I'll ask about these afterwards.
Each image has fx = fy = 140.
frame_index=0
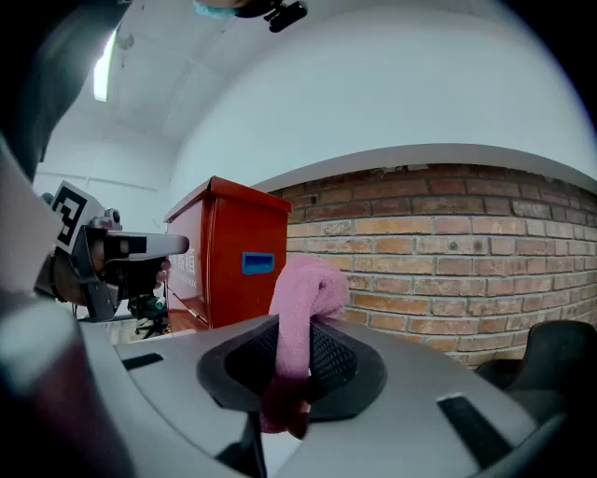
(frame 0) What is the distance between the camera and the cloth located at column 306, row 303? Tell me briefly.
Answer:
The depth is 0.093 metres.
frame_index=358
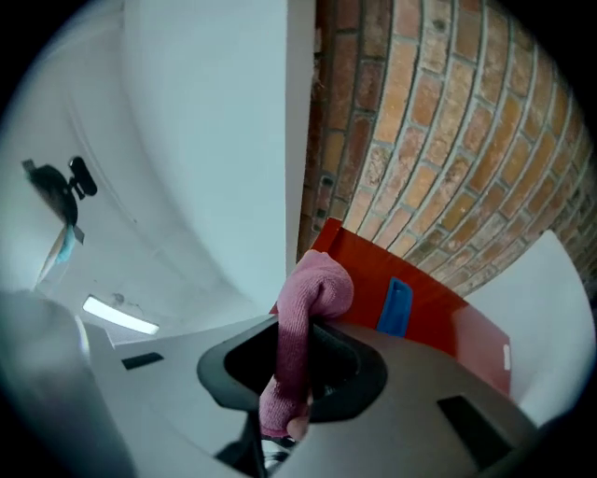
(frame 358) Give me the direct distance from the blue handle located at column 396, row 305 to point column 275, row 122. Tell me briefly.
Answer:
Roughly 0.350 metres.
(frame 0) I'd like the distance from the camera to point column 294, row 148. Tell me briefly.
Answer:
Looks like 0.403 metres.
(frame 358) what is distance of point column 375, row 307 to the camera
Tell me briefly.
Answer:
0.141 metres from the camera.
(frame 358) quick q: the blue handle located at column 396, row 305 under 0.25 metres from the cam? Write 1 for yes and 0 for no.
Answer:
1
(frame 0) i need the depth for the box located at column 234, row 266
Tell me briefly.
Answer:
0.203 metres from the camera.
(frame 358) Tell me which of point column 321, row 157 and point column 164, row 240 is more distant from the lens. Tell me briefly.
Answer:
Looks like point column 164, row 240.
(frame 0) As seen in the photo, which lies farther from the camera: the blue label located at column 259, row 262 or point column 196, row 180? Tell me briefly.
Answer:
Point column 196, row 180 sits farther back.
